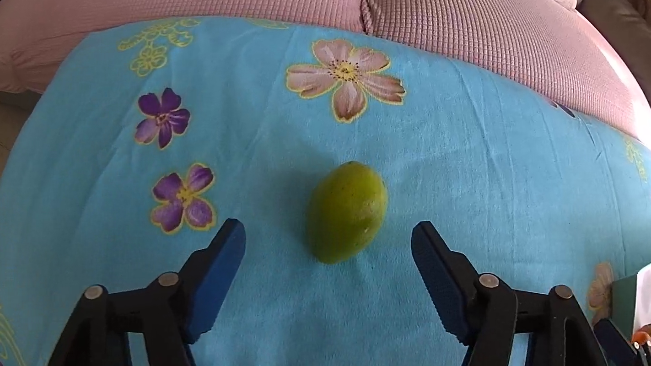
Q: Verify: width of the green fruit > 0.1 metres?
A: No.
Q: Give me the range from the camera to the pink cover located at column 467, row 12. [m] Just the number.
A: 0.305
